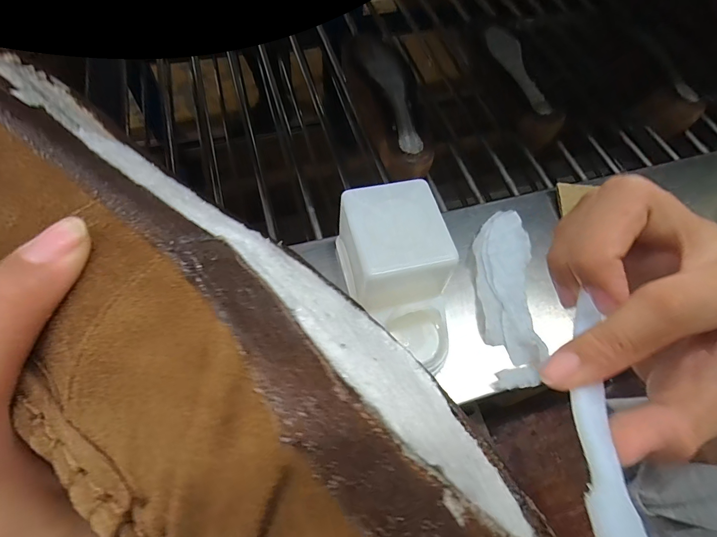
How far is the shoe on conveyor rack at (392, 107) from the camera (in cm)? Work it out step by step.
Edge pixels: (367, 33), (405, 180)
True size: about 23.9 cm
Size in the image = sqrt((405 - 367)^2 + (180 - 33)^2) = 152 px
Focal length: about 380 px
Distance = focal length * true size / size in the image = 380 * 23.9 / 152 = 59.8 cm
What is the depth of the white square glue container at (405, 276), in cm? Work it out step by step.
Edge pixels: (377, 185), (435, 375)
True size: about 21.2 cm
Size in the image = sqrt((435 - 377)^2 + (375 - 185)^2) = 199 px
Distance = focal length * true size / size in the image = 380 * 21.2 / 199 = 40.5 cm
